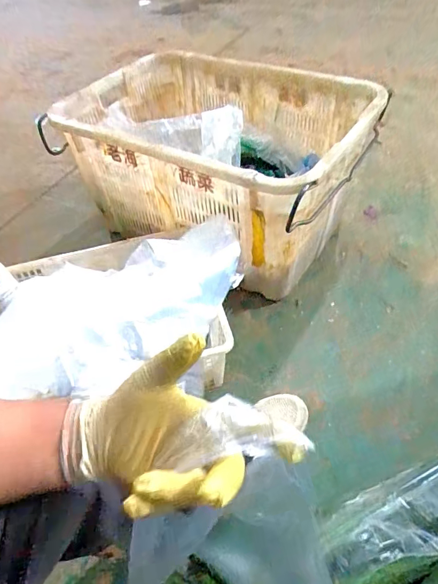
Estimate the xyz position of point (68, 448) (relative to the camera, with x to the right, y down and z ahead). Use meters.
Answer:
(-0.117, 0.121, 0.314)

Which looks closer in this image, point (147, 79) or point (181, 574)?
point (181, 574)

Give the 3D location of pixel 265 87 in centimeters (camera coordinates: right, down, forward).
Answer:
(12.6, -55.2, 108.7)

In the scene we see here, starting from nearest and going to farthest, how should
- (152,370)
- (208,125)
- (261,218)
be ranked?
(152,370), (261,218), (208,125)

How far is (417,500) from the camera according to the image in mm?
537

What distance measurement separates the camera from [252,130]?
1208 millimetres

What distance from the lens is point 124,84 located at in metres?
1.106

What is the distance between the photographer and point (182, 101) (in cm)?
129.6

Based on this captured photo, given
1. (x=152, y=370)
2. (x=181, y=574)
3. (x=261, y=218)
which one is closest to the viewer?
(x=152, y=370)

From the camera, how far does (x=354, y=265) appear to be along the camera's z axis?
1.058 m

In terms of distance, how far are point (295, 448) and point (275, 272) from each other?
633 millimetres

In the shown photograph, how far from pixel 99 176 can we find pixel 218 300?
0.487m

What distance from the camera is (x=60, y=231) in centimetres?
138.9

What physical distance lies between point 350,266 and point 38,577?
0.927 metres

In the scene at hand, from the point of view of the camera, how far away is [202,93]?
1.241m

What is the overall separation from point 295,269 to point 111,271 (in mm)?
399

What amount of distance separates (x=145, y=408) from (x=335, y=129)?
95.6cm

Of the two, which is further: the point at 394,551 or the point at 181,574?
the point at 181,574

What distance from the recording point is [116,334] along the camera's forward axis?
64.4 centimetres

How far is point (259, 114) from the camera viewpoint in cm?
115.0

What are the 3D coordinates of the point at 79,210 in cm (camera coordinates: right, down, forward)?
(-46.3, -27.2, 134.0)

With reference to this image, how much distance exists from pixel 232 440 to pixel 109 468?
9.7 cm

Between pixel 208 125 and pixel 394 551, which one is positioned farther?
pixel 208 125
